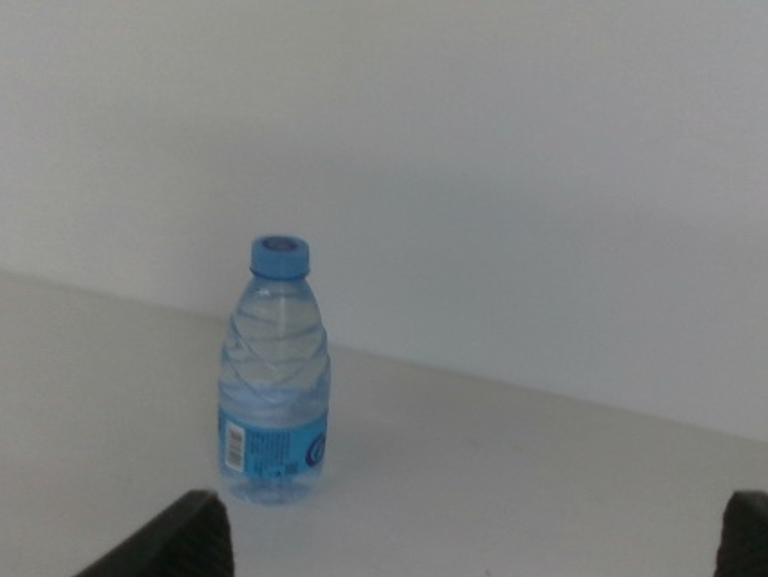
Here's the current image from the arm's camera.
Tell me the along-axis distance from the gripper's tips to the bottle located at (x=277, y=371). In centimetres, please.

I'd say 31.5 cm.

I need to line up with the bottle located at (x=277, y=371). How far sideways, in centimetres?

About 9.8 cm left, I think.

